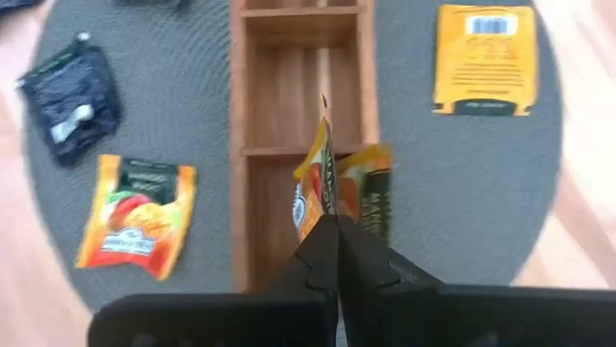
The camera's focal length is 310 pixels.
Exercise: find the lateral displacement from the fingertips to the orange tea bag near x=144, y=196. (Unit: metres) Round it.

Left by 0.12 m.

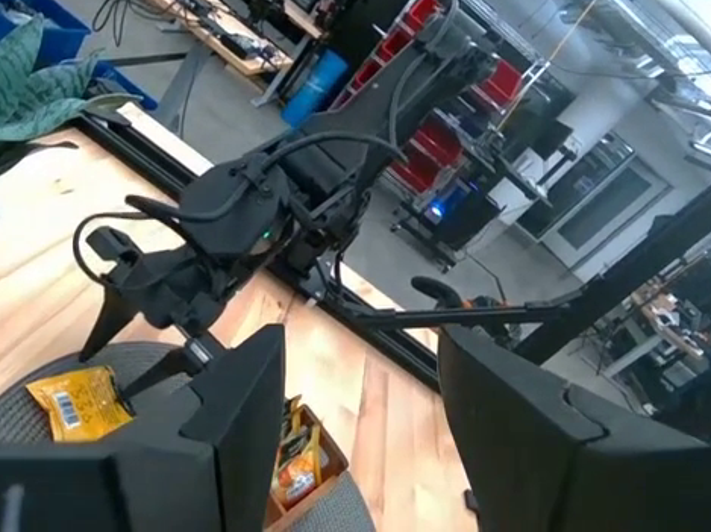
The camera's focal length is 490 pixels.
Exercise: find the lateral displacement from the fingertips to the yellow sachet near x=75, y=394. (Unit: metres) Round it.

Left by 0.21 m.

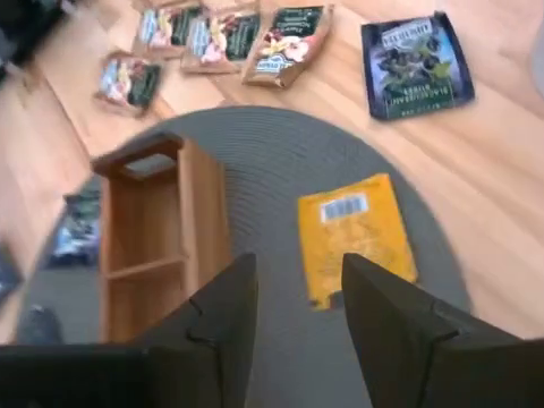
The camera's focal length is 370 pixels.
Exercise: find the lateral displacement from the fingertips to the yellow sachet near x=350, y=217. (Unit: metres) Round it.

Right by 0.04 m.

